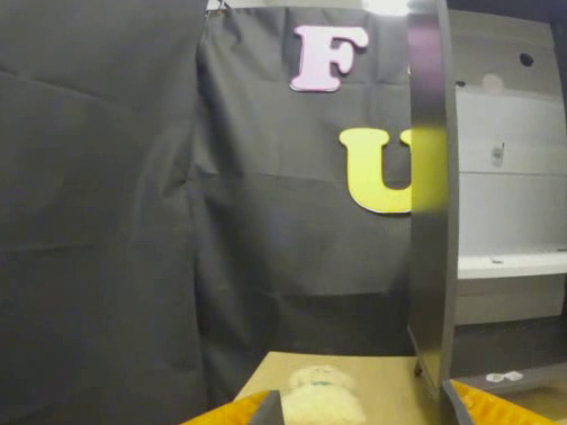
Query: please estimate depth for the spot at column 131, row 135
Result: 36 inches
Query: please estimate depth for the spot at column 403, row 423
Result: 21 inches
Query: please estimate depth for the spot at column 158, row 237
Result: 39 inches
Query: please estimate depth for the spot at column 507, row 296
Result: 26 inches
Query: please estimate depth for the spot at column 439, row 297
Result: 19 inches
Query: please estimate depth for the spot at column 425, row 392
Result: 25 inches
